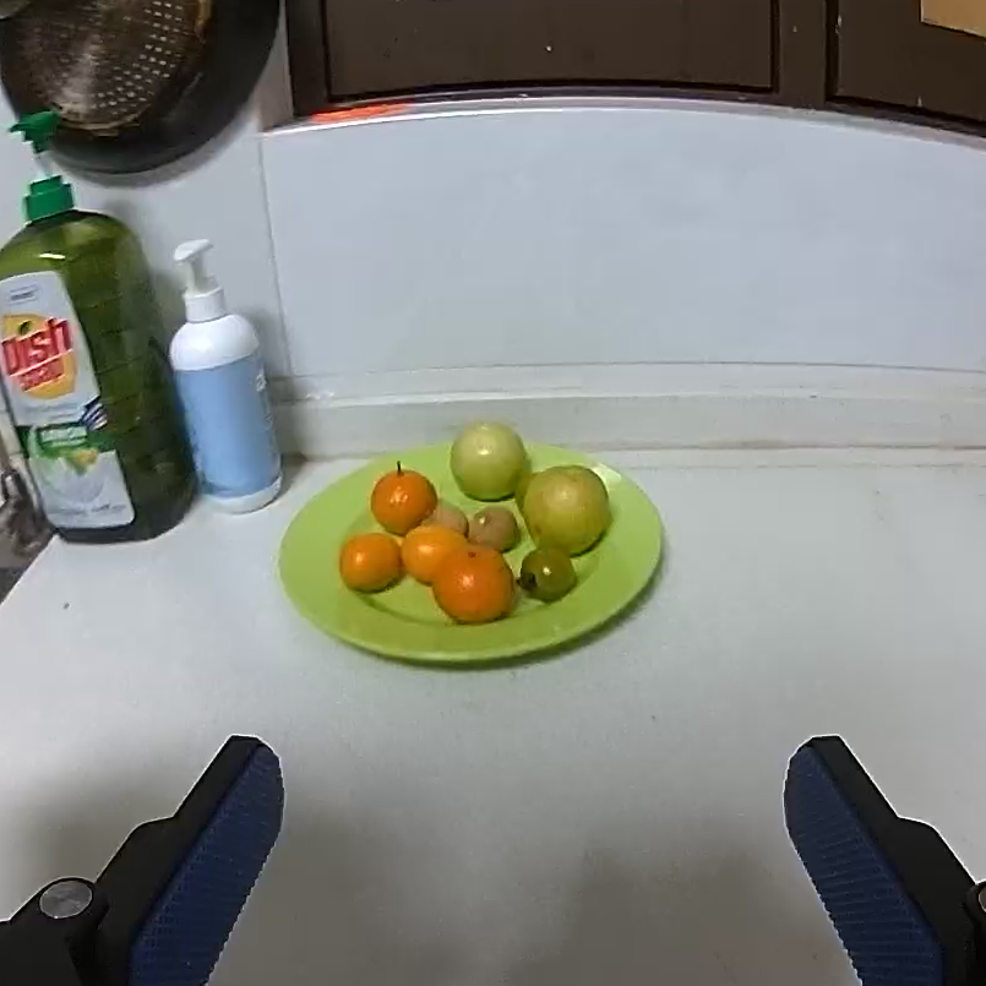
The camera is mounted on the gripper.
Input: What depth would a depth sensor at the camera report for the green soap bottle? Reply in plain English.
Output: I'd say 0.379 m.
Input: How wide should I open the fingers to get around the big orange near (x=472, y=588)? Reply in plain English.
Output: I'd estimate 0.040 m.
